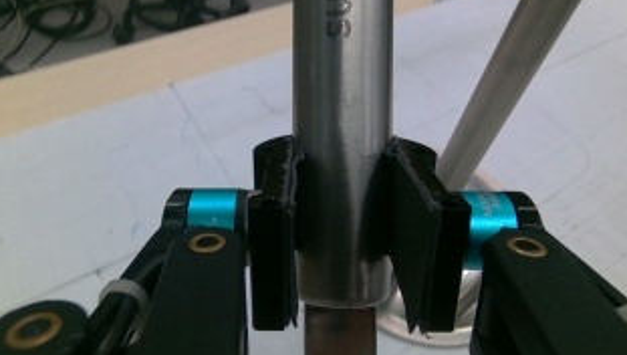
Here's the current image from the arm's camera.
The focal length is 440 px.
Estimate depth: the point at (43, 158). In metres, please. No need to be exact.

roughly 0.29 metres

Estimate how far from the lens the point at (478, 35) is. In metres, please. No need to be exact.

roughly 0.44 metres

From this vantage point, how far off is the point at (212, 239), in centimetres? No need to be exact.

roughly 7 centimetres

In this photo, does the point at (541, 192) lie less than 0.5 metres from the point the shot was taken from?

yes

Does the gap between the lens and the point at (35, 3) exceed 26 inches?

yes

